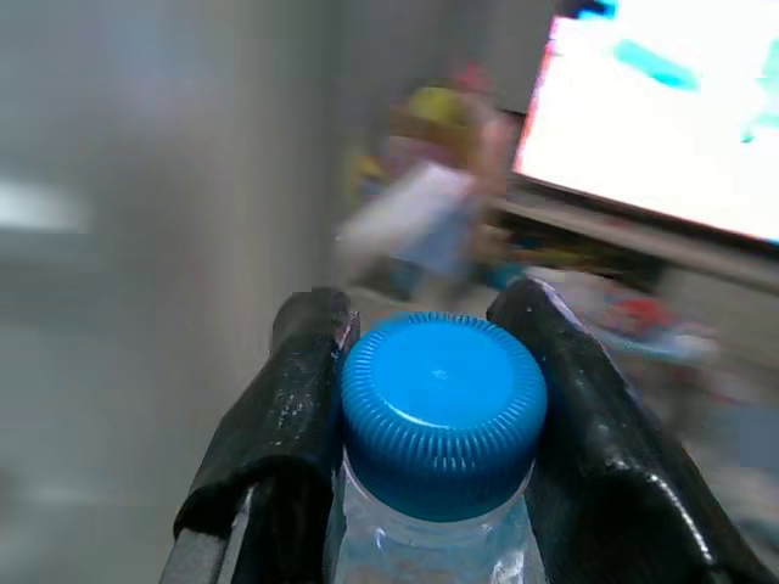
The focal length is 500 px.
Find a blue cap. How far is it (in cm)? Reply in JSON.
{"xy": [444, 392], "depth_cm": 6.6}
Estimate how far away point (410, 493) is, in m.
0.07
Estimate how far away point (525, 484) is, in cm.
7.5
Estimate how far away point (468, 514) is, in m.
0.07
